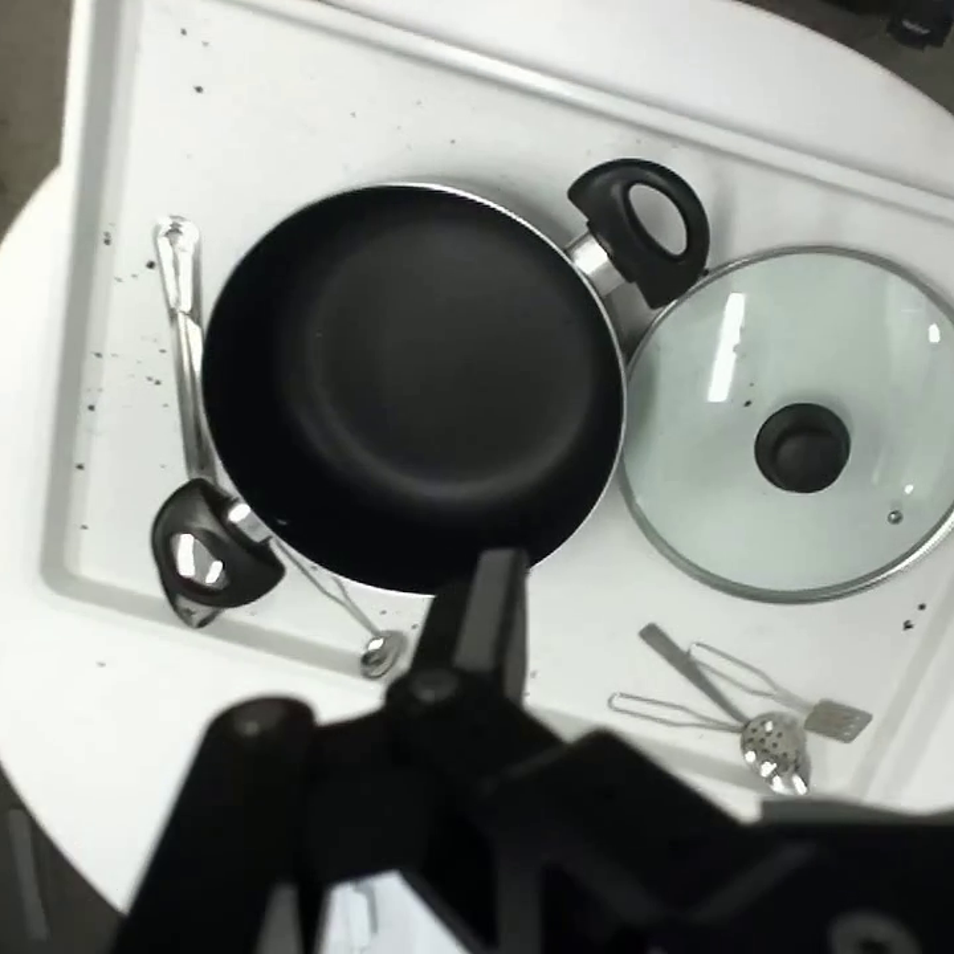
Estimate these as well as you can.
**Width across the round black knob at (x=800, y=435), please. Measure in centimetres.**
6.1 centimeters

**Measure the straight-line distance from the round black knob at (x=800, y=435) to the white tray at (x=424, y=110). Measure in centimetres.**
30.8 centimeters

